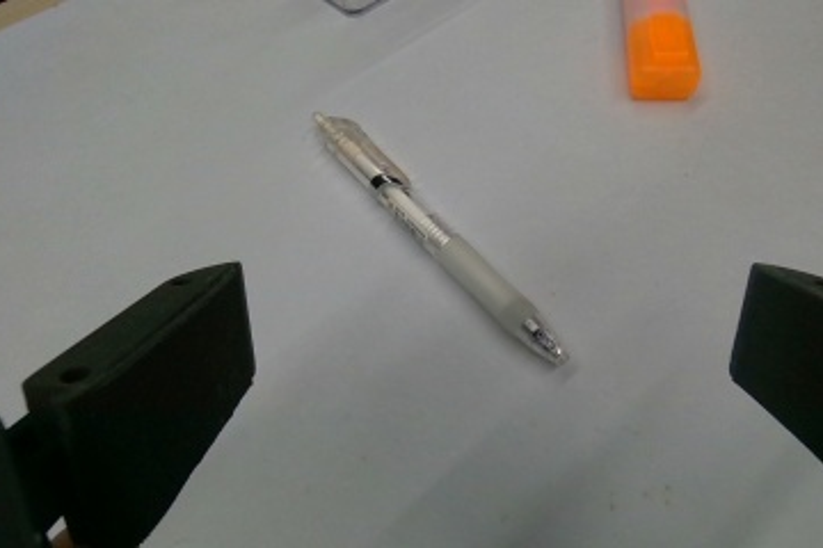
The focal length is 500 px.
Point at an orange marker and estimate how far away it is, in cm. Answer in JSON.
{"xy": [661, 44], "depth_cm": 19.9}
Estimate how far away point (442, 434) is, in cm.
14.5
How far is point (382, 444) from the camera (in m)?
0.145
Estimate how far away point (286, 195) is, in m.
0.204
